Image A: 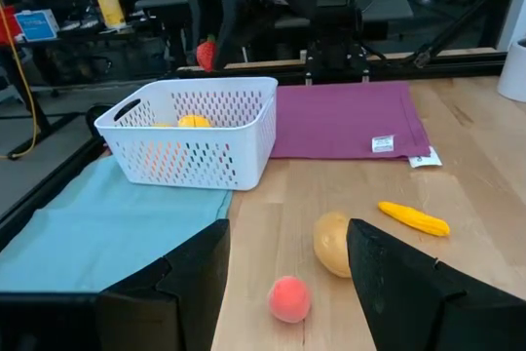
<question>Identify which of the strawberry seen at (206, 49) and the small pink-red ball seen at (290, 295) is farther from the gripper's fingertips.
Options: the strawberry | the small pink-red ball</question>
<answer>the strawberry</answer>
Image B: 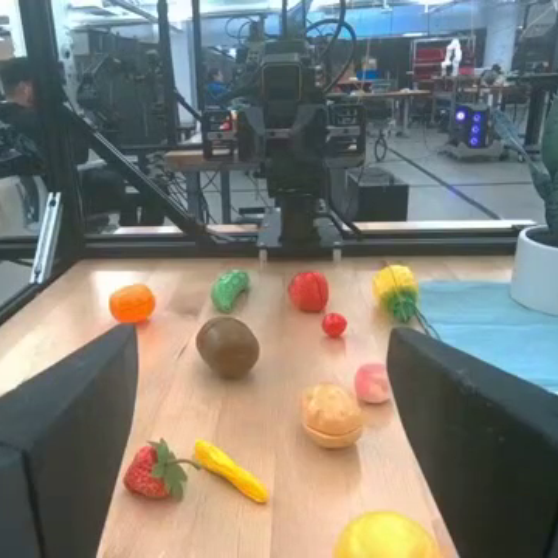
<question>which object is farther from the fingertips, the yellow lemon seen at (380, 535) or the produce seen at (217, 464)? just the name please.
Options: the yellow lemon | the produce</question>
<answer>the produce</answer>
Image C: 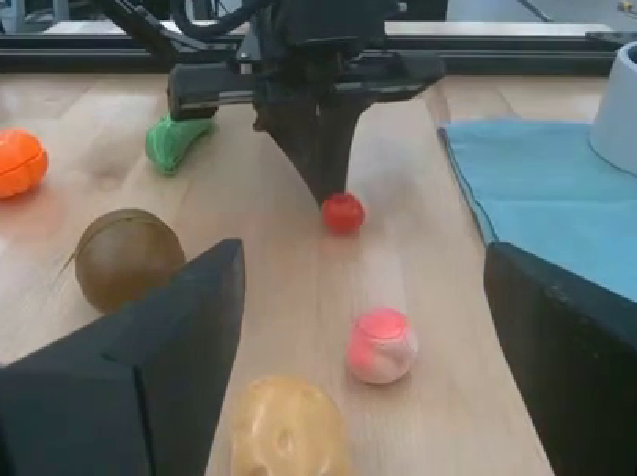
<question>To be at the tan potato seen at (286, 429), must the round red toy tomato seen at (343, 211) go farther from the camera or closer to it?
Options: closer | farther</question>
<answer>closer</answer>
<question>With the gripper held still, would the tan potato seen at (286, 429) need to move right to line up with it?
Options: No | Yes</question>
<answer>Yes</answer>
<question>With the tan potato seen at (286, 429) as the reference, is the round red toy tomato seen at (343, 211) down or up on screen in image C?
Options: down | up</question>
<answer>up</answer>
